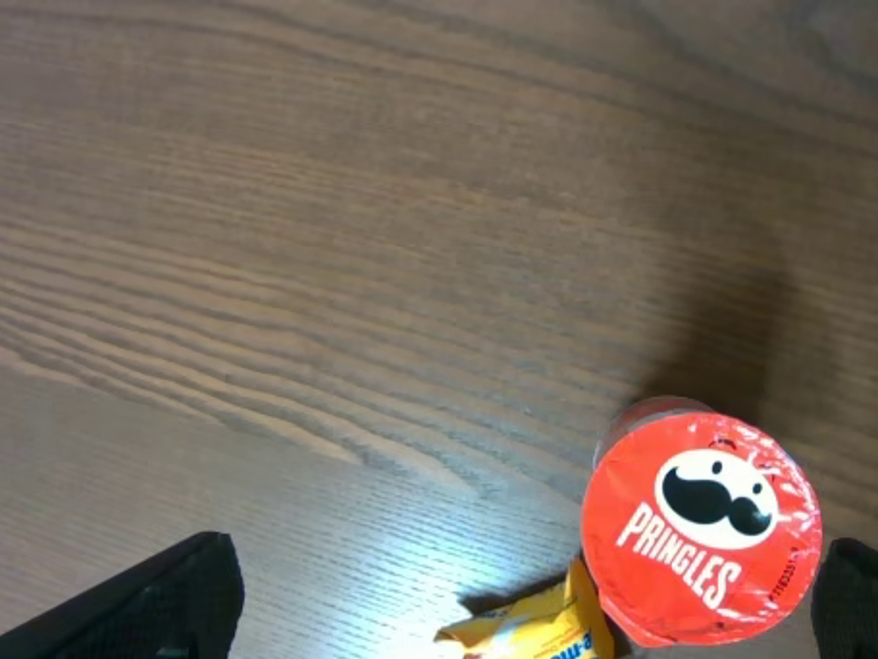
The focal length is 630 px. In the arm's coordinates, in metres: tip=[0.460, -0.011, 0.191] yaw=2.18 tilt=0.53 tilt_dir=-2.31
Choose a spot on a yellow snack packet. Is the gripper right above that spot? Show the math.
Yellow snack packet: pixel (538, 644)
Where the gripper would land: (572, 445)
Gap right in the image ≈ -0.013 m
Gap up in the image ≈ -0.081 m
Image right, in the arm's axes = (cos(yaw), sin(yaw)) = (cos(2.18), sin(2.18)) = (-0.572, 0.820)
Image up, in the arm's axes = (-sin(yaw), cos(yaw)) = (-0.820, -0.572)
Move = gap right · image right + gap up · image up = -0.013 · (-0.572, 0.820) + (-0.081) · (-0.820, -0.572) = (0.074, 0.036) m
New position = tip + move = (0.460, -0.011) + (0.074, 0.036) = (0.534, 0.025) m
Length of the move = √(0.074² + 0.036²) = 0.082 m
Lined up (within 0.02 m)? 0.082 ≥ 0.02, so no
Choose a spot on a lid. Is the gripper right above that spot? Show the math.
Lid: pixel (699, 503)
Where the gripper would land: (572, 445)
Gap right in the image ≈ 0.043 m
Gap up in the image ≈ -0.008 m
Image right, in the arm's axes = (cos(yaw), sin(yaw)) = (cos(2.18), sin(2.18)) = (-0.572, 0.820)
Image up, in the arm's axes = (-sin(yaw), cos(yaw)) = (-0.820, -0.572)
Move = gap right · image right + gap up · image up = 0.043 · (-0.572, 0.820) + (-0.008) · (-0.820, -0.572) = (-0.018, 0.040) m
New position = tip + move = (0.460, -0.011) + (-0.018, 0.040) = (0.442, 0.029) m
Length of the move = √((-0.018)² + 0.040²) = 0.044 m
Lined up (within 0.02 m)? 0.044 ≥ 0.02, so no
